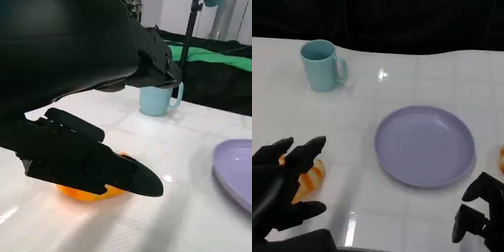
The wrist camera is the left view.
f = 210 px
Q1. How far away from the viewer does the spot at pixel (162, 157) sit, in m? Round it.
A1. Along the camera's viewing axis, the spot at pixel (162, 157) is 0.34 m out.

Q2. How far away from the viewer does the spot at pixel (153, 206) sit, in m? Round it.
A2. Along the camera's viewing axis, the spot at pixel (153, 206) is 0.25 m out.

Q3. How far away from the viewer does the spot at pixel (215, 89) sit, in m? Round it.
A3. Along the camera's viewing axis, the spot at pixel (215, 89) is 0.79 m out.

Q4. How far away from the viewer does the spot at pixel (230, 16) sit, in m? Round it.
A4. Along the camera's viewing axis, the spot at pixel (230, 16) is 1.47 m out.

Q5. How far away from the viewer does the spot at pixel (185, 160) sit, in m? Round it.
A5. Along the camera's viewing axis, the spot at pixel (185, 160) is 0.34 m out.

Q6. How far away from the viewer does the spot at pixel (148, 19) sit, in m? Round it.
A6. Along the camera's viewing axis, the spot at pixel (148, 19) is 1.85 m out.

